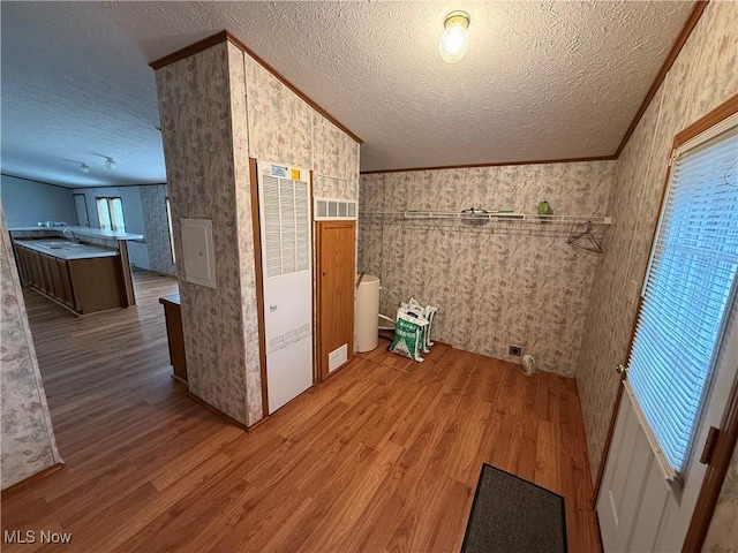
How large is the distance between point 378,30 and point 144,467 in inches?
113

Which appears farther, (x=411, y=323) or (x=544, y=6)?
(x=411, y=323)

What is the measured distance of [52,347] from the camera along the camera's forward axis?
10.7 ft

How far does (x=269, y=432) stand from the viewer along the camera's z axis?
2129mm

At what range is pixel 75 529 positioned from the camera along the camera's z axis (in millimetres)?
1446

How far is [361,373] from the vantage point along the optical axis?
2.97 metres

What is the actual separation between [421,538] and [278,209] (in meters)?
2.12

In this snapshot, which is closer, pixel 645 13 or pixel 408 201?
pixel 645 13

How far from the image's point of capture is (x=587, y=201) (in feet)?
8.95

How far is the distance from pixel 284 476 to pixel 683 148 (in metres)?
2.58

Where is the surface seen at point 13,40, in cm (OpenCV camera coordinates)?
(-212, -141, 173)

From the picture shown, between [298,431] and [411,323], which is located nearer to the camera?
[298,431]

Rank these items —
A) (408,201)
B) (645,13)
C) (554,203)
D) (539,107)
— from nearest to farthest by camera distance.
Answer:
1. (645,13)
2. (539,107)
3. (554,203)
4. (408,201)

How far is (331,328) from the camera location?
2.81m

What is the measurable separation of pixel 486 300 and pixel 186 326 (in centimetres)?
296

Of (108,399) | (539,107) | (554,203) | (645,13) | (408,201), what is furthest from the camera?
(408,201)

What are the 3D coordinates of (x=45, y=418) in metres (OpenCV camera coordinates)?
(-1.89, 0.83, 1.69)

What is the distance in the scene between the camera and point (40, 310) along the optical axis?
14.2 ft

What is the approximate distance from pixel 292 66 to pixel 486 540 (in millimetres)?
2894

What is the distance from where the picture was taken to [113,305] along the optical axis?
4543 millimetres

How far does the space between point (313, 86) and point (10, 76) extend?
235 centimetres

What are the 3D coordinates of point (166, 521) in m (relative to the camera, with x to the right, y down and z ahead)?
(-1.05, 1.27, 1.50)

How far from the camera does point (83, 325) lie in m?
3.89
